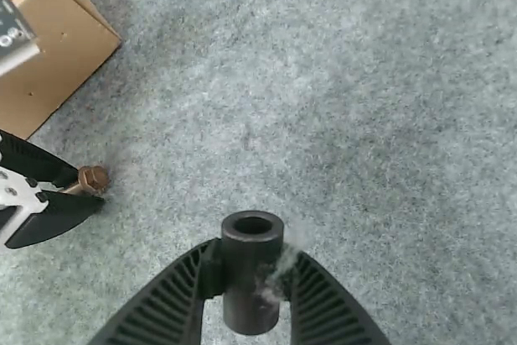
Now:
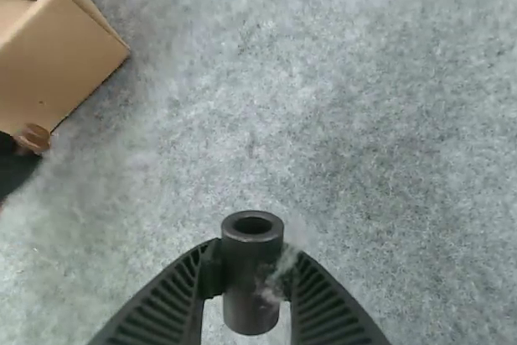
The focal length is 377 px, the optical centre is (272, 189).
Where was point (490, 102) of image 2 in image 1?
[488, 92]
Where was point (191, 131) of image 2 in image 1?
[185, 123]
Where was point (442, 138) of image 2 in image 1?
[440, 129]
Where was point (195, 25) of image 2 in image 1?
[187, 13]
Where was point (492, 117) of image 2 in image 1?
[490, 108]
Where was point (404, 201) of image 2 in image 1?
[401, 192]
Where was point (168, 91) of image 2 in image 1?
[160, 82]
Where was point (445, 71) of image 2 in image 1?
[443, 60]
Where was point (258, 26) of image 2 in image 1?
[252, 14]
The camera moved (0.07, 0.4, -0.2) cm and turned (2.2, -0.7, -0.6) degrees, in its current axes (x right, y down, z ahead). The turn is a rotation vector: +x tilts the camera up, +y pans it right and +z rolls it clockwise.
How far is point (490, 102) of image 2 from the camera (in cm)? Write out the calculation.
Same point in image 1: (488, 92)
Lens distortion: small
Corrected for the turn = (488, 92) rotated by (-2.2, 0.7, 0.6) degrees = (493, 109)
Shift in y = 109 - 102 = 7 px, too small to triangulate
Estimated depth ~ 19.8 cm
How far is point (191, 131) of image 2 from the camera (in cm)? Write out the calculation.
Same point in image 1: (185, 123)
Lens distortion: small
Corrected for the turn = (185, 123) rotated by (-2.2, 0.7, 0.6) degrees = (191, 137)
Shift in y = 137 - 131 = 6 px, too small to triangulate
Estimated depth ~ 24.5 cm
